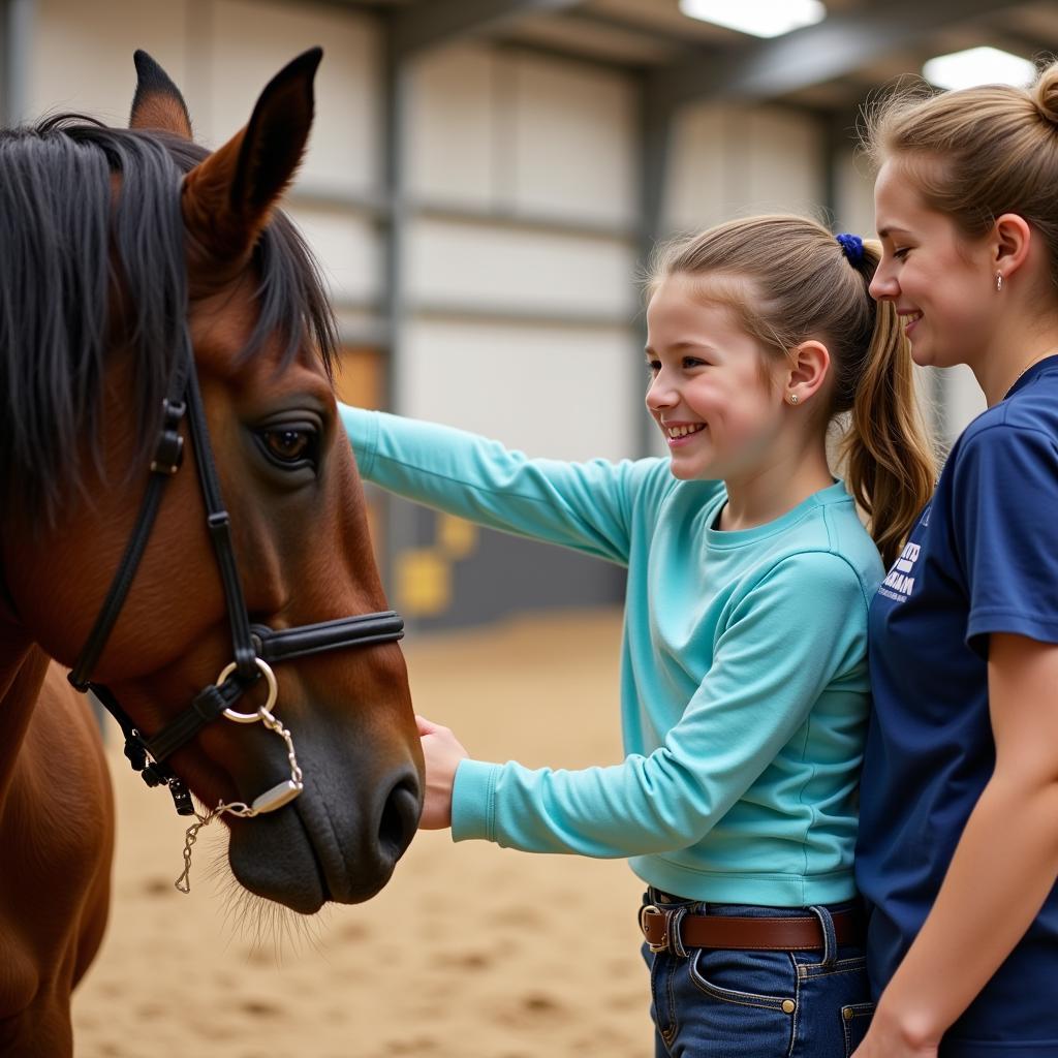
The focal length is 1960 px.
| the bridle located at x=243, y=633 width estimate | 24 centimeters |
| width of the teal long-sleeve shirt located at x=684, y=668 | 45 centimeters |
| the bridle located at x=243, y=633 observed depth | 153 centimeters |
| Euclidean the bridle located at x=243, y=633–the metal bit ring located at x=270, y=693 | 5 centimeters |
| camera depth of the metal chain located at x=239, y=805 | 157 centimeters |
